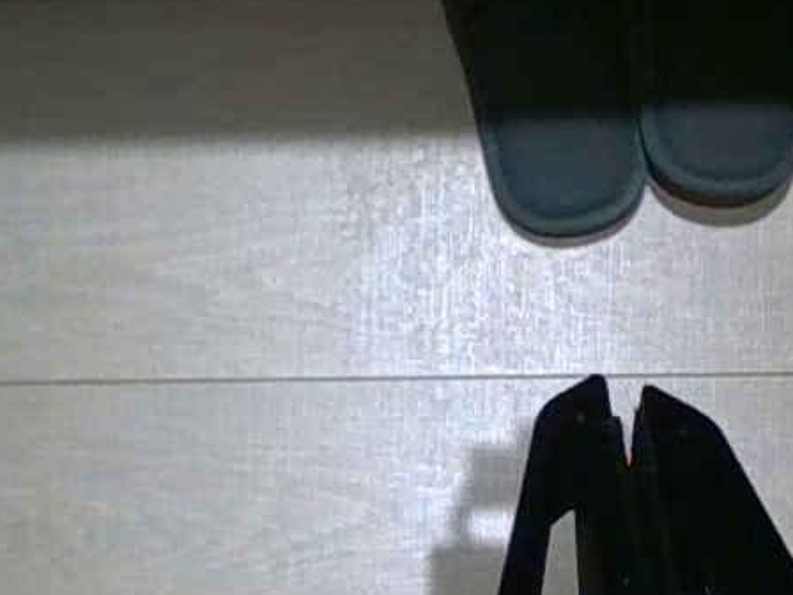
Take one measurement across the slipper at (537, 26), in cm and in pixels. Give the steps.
Real span ~ 8.7 cm
Edges: (452, 31), (627, 22)
Span in pixels = sqrt((627 - 452)**2 + (31 - 22)**2) = 175 px
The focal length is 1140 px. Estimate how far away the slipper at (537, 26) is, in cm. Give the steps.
Depth = focal length * real span / span in pixels = 1140 * 8.7 / 175 = 56.7 cm
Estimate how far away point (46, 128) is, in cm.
57.6
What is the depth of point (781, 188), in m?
0.573
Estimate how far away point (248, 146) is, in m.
0.576
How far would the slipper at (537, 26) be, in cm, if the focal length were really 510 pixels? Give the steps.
Depth = focal length * real span / span in pixels = 510 * 8.7 / 175 = 25.4 cm
